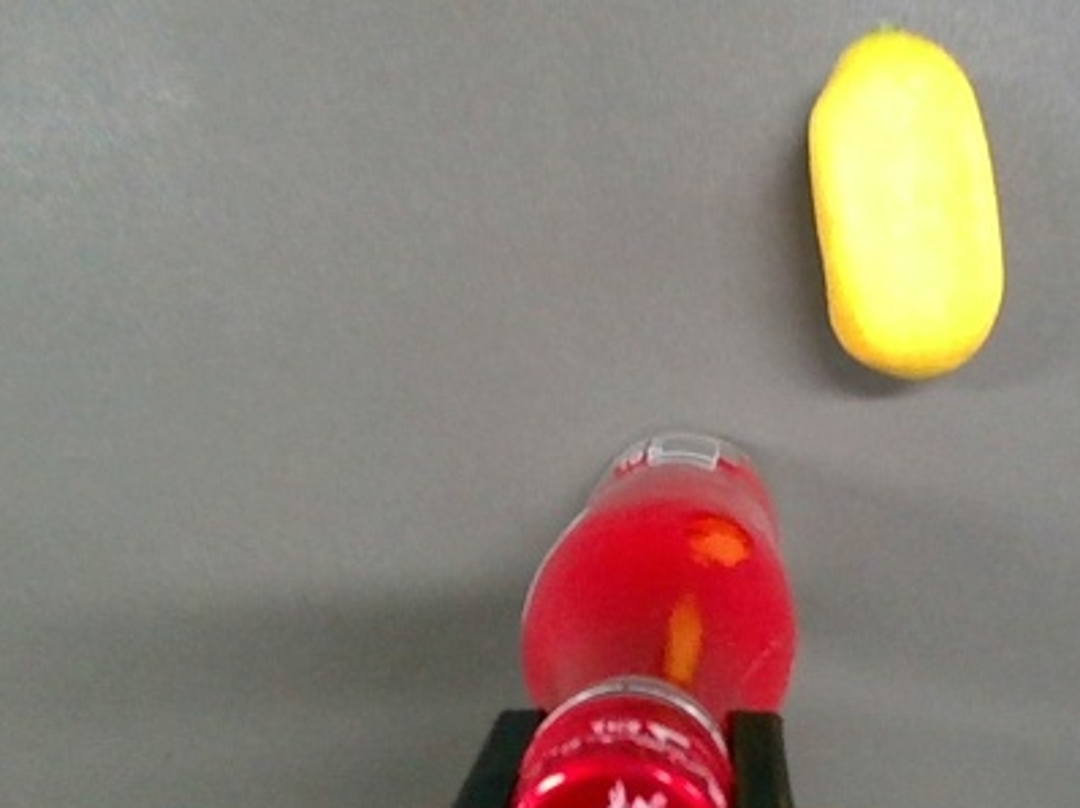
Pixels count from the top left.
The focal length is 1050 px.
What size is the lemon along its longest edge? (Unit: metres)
Approx. 0.089 metres
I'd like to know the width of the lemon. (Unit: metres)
Approx. 0.046 metres
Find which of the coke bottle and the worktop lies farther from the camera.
The worktop
